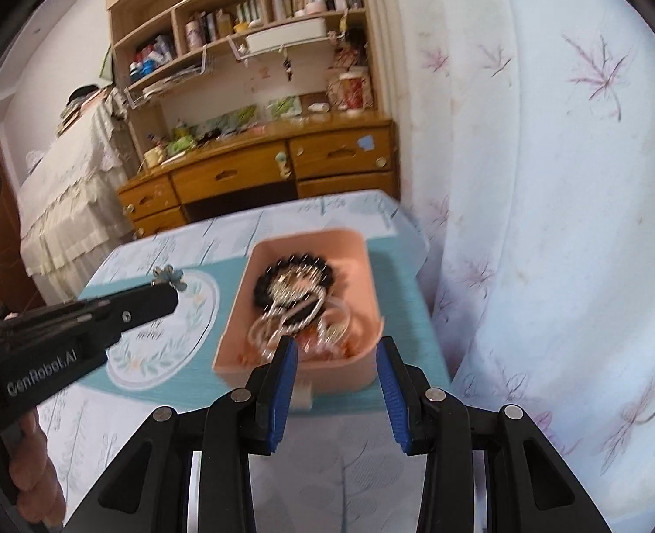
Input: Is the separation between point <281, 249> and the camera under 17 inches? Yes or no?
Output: yes
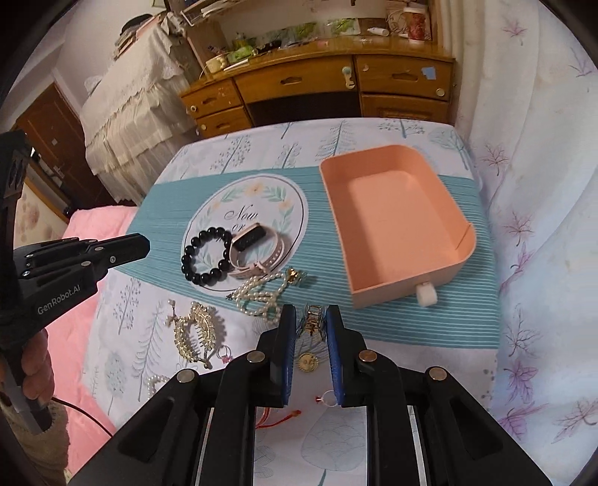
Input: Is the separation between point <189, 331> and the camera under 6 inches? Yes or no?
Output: no
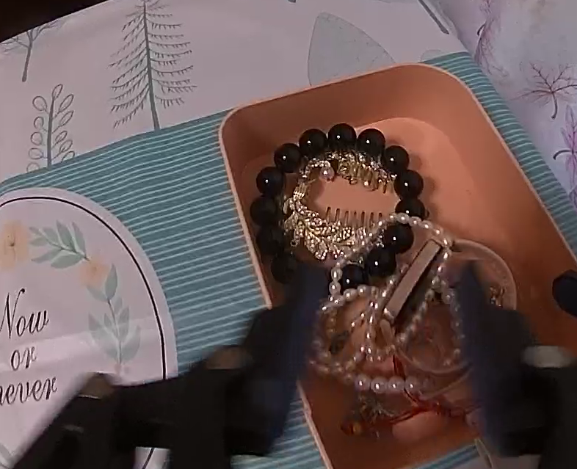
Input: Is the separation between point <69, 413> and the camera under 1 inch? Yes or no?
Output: no
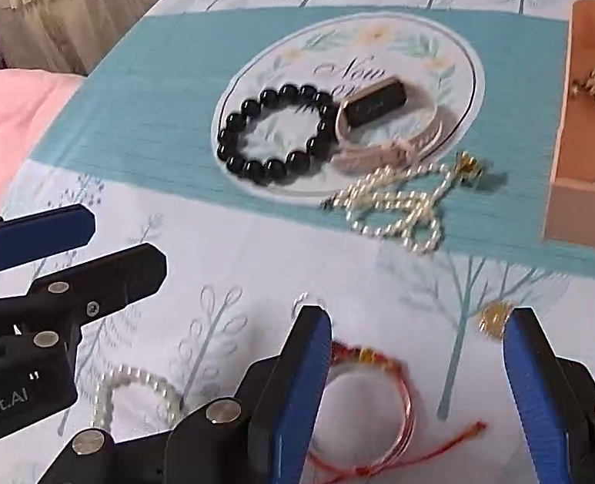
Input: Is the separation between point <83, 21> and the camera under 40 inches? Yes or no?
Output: no
